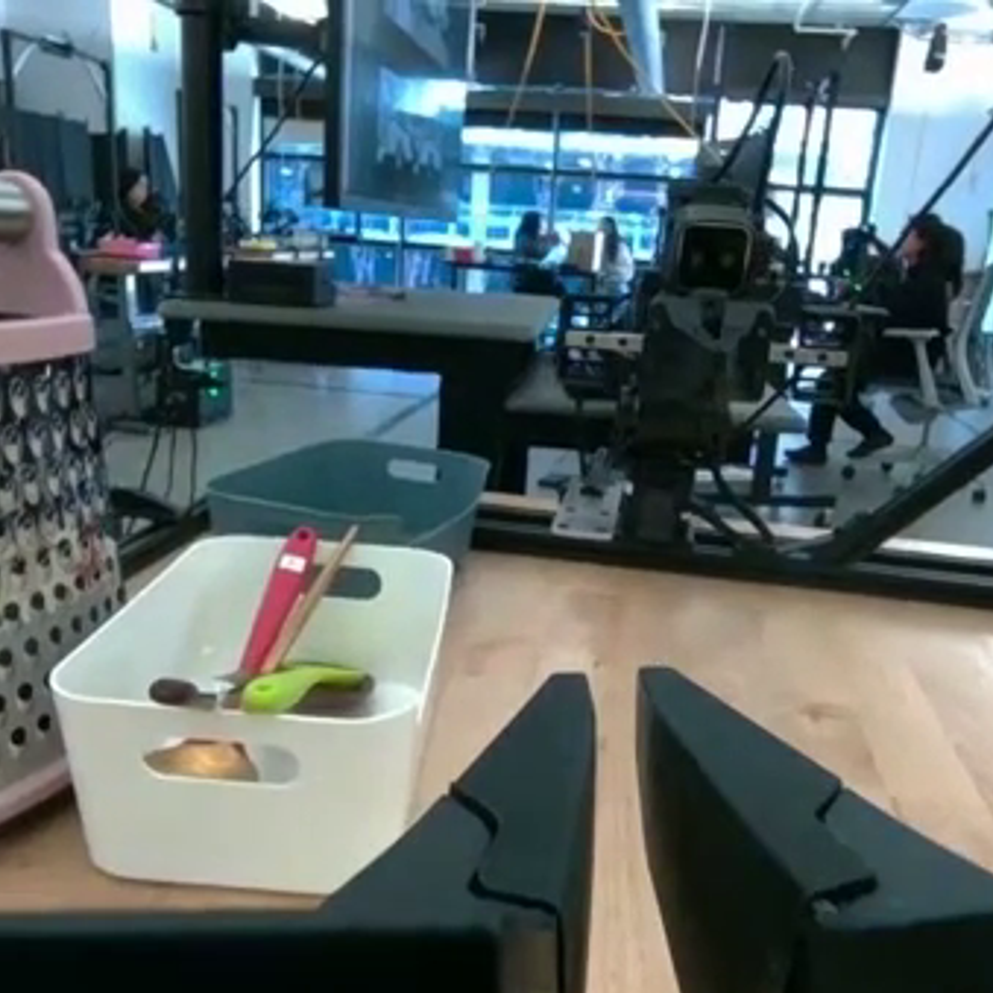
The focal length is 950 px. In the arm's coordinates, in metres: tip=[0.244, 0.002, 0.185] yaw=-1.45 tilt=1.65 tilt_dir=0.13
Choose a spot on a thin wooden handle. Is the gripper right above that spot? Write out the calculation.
Thin wooden handle: pixel (329, 569)
Spot straight below the gripper: below the image
Offset right in the image ≈ -0.101 m
Offset up in the image ≈ 0.367 m
Image right, in the arm's axes = (cos(yaw), sin(yaw)) = (cos(-1.45), sin(-1.45)) = (0.121, -0.993)
Image up, in the arm's axes = (-sin(yaw), cos(yaw)) = (0.993, 0.121)
Move = offset right × image right + offset up × image up = -0.101 × (0.121, -0.993) + 0.367 × (0.993, 0.121) = (0.352, 0.145) m
Target = tip + move = (0.244, 0.002) + (0.352, 0.145) = (0.596, 0.147) m
Length of the move = √(0.352² + 0.145²) = 0.381 m
Lined up (within 0.02 m)? 0.381 ≥ 0.02, so no
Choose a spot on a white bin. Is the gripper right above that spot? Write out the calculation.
White bin: pixel (285, 833)
Spot straight below the gripper: below the image
Offset right in the image ≈ -0.085 m
Offset up in the image ≈ 0.212 m
Image right, in the arm's axes = (cos(yaw), sin(yaw)) = (cos(-1.45), sin(-1.45)) = (0.121, -0.993)
Image up, in the arm's axes = (-sin(yaw), cos(yaw)) = (0.993, 0.121)
Move = offset right × image right + offset up × image up = -0.085 × (0.121, -0.993) + 0.212 × (0.993, 0.121) = (0.200, 0.110) m
Target = tip + move = (0.244, 0.002) + (0.200, 0.110) = (0.444, 0.112) m
Length of the move = √(0.200² + 0.110²) = 0.228 m
Lined up (within 0.02 m)? 0.228 ≥ 0.02, so no
